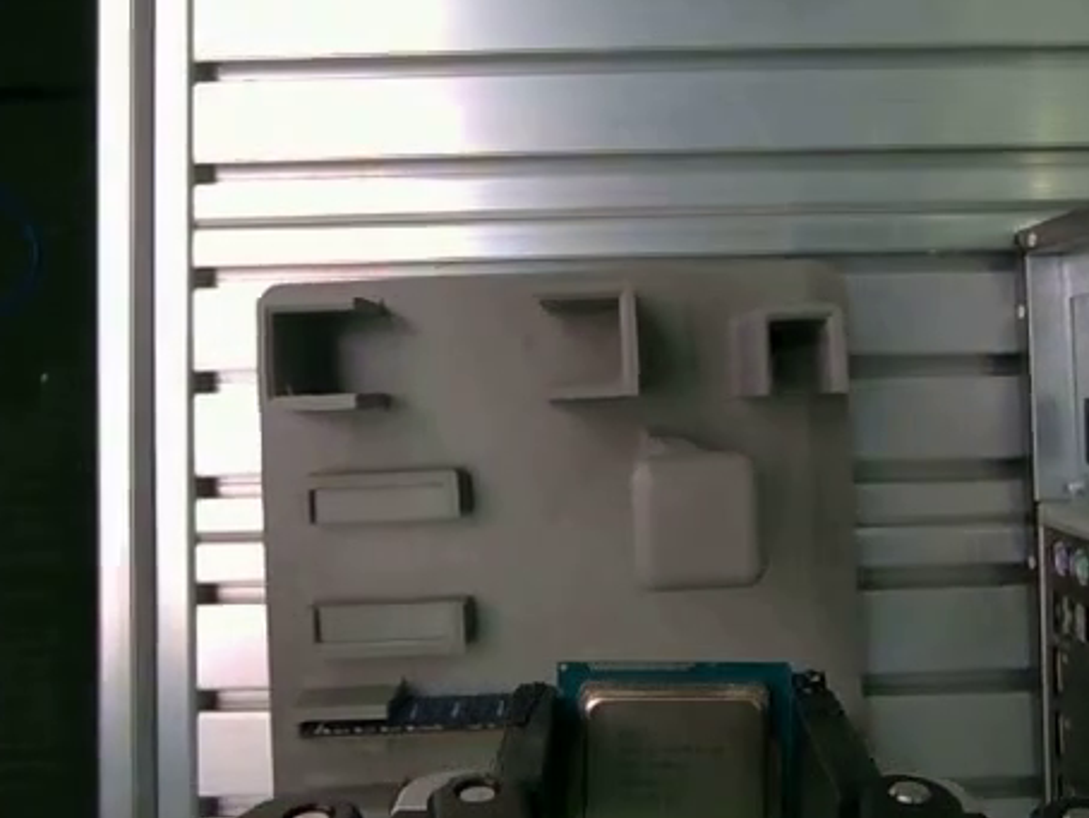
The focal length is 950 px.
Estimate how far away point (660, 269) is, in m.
0.357
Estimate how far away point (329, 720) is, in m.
0.325
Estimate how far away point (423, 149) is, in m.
0.363
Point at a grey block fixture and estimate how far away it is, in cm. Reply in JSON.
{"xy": [526, 473], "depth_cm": 35.1}
